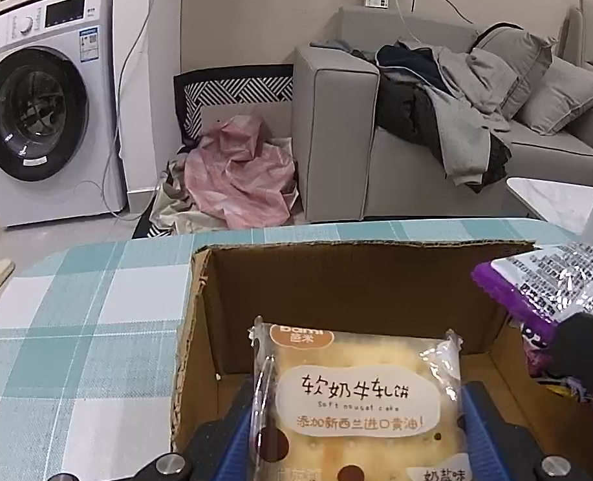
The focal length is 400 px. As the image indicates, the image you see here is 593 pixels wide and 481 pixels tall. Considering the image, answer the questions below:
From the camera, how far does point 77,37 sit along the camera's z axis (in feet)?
4.356

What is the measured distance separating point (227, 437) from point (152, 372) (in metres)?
0.270

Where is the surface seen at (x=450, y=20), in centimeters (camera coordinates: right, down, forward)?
(76.6, -122.3, 179.4)

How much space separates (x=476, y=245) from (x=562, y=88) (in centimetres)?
189.1

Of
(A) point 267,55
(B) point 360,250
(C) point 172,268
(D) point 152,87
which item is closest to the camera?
(B) point 360,250

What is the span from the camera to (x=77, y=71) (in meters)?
1.406

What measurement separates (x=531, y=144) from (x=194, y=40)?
1.749 m

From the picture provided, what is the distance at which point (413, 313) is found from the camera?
0.919 feet

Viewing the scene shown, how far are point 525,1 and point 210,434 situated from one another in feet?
8.540

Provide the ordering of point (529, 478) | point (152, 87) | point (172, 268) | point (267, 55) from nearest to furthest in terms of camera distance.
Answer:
point (529, 478), point (172, 268), point (152, 87), point (267, 55)

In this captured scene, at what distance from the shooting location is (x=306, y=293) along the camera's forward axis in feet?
0.876

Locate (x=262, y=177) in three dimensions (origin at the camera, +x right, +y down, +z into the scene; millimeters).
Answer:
(-163, -301, 1869)

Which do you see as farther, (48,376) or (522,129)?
(522,129)

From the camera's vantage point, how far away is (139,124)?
5.408 feet

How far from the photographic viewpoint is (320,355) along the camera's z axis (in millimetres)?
121

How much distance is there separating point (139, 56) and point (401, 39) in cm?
126.3

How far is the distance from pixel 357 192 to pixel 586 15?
1928 millimetres

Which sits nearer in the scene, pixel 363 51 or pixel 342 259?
pixel 342 259

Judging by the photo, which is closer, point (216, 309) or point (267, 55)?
point (216, 309)

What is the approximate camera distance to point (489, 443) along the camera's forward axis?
0.076 m

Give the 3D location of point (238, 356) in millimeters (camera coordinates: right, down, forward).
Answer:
(-46, 86, 290)

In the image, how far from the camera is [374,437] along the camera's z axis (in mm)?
105

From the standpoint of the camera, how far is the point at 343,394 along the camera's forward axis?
4.42 inches
